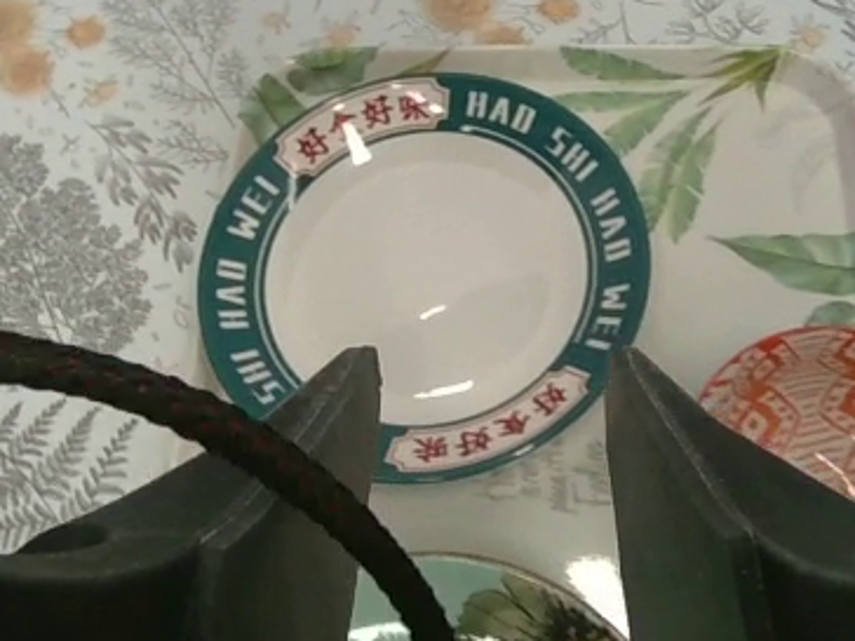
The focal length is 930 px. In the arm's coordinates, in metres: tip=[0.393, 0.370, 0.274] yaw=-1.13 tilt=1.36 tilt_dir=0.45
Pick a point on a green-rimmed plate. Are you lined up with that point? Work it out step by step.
Green-rimmed plate: at (442, 219)
Where the gripper would land if lowered straight down: (539, 580)
Error right in the image ≈ -0.043 m
Error up in the image ≈ 0.163 m
Image right, in the arm's axes = (cos(yaw), sin(yaw)) = (cos(-1.13), sin(-1.13)) = (0.427, -0.904)
Image up, in the arm's axes = (-sin(yaw), cos(yaw)) = (0.904, 0.427)
Move = error right × image right + error up × image up = -0.043 × (0.427, -0.904) + 0.163 × (0.904, 0.427) = (0.129, 0.108) m
New position = tip + move = (0.393, 0.370) + (0.129, 0.108) = (0.522, 0.478) m
Length of the move = √(0.129² + 0.108²) = 0.168 m
Lined up (within 0.02 m)? 0.168 ≥ 0.02, so no
